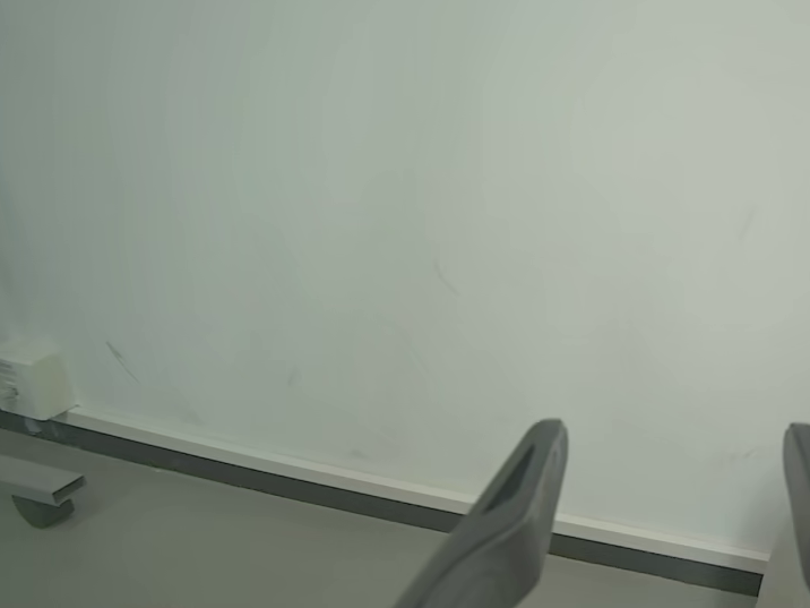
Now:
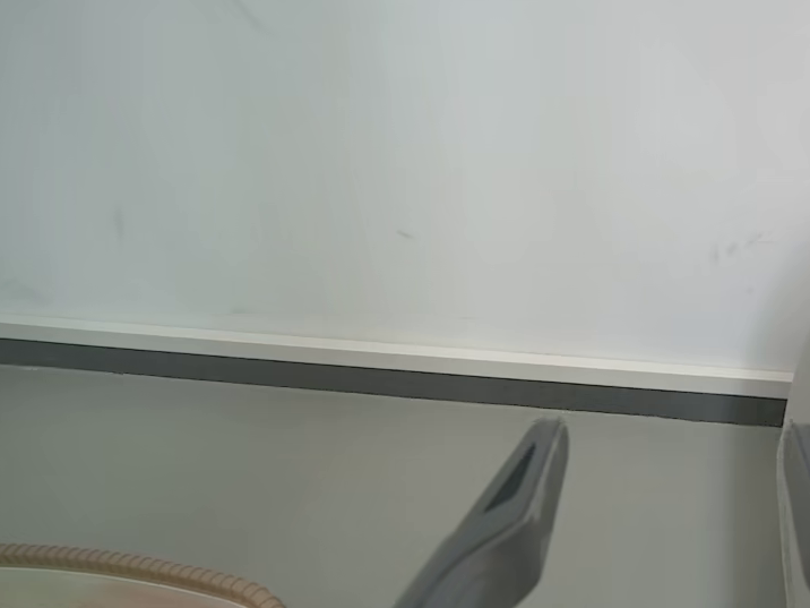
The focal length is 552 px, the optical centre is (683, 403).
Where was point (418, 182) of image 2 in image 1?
[522, 395]
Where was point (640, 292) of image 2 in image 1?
[662, 483]
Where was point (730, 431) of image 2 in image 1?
[716, 597]
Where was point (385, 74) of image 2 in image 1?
[520, 333]
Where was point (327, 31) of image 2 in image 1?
[491, 305]
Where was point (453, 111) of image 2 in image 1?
[558, 359]
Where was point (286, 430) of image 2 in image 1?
[374, 554]
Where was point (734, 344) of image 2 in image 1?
[726, 528]
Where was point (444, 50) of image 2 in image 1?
[561, 326]
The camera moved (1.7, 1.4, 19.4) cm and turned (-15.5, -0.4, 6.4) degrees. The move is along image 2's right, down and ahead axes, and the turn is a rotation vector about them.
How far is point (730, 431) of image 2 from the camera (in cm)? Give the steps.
Same point in image 1: (716, 597)
Lens distortion: small
Without the rotation = (716, 597) rotated by (15.5, 0.4, -6.4) degrees = (730, 436)
Disparity in y = 436 − 431 = 5 px, too small to triangulate
Depth by eye ≈ 58.5 cm
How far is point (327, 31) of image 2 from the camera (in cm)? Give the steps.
Same point in image 1: (491, 305)
Lens distortion: too large to triangulate
Depth by eye ≈ 36.6 cm
